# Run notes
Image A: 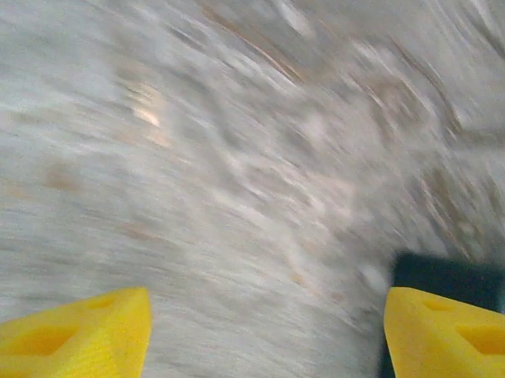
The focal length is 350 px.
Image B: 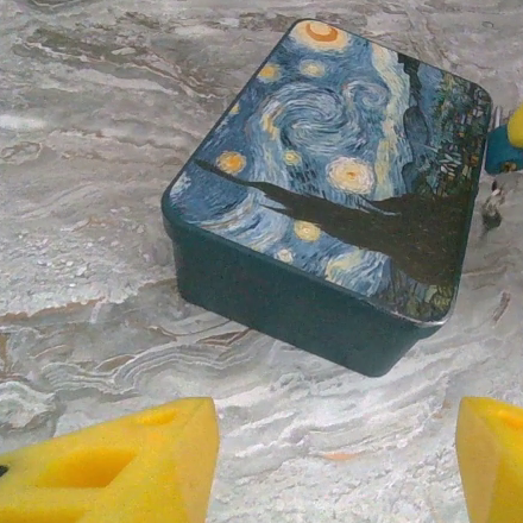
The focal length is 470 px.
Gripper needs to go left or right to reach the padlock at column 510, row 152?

Right.

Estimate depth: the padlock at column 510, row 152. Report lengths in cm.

22.8 cm.

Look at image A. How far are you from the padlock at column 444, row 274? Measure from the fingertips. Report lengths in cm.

16.7 cm.

